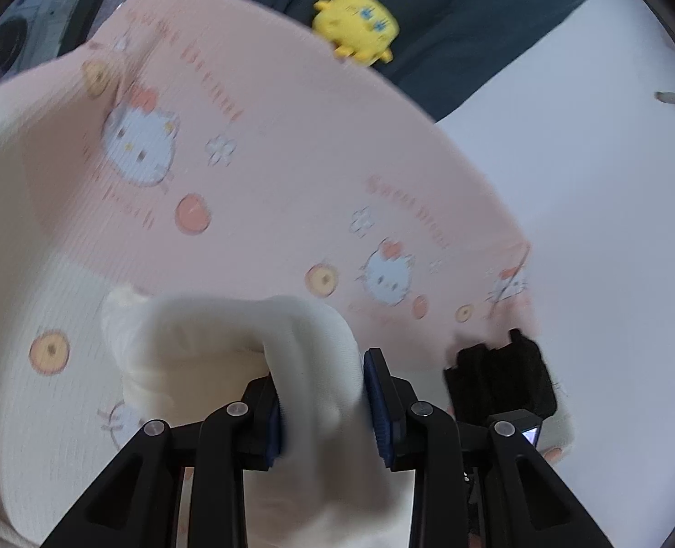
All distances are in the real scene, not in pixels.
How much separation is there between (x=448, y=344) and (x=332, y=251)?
45.2 centimetres

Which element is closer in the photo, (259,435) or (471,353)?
(259,435)

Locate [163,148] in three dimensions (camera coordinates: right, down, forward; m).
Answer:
(-0.295, -0.216, 0.379)

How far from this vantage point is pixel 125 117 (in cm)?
31.1

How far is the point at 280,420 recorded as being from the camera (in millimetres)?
86

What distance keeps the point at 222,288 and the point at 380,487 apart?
0.418m

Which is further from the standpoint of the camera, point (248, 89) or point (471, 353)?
point (471, 353)

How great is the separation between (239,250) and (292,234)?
0.107 m

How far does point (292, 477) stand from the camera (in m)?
0.082

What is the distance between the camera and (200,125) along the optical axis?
40.0 centimetres

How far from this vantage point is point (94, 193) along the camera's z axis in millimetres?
302

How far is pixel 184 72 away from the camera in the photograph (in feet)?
1.107

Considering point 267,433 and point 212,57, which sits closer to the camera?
point 267,433

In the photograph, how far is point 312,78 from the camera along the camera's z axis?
43.7 cm

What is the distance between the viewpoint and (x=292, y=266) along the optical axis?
530mm

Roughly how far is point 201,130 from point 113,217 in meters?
0.211

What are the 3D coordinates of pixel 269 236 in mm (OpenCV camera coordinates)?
(-126, -70, 510)
